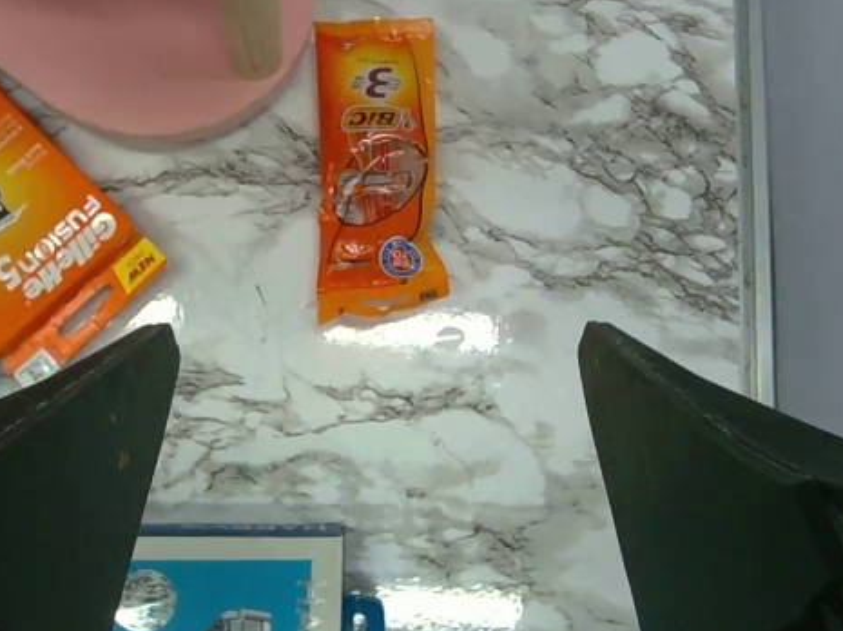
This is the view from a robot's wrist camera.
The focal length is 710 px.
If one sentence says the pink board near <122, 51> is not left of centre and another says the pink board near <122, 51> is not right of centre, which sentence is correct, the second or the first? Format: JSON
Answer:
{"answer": "the second"}
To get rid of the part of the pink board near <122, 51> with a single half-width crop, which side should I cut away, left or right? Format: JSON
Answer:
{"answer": "left"}
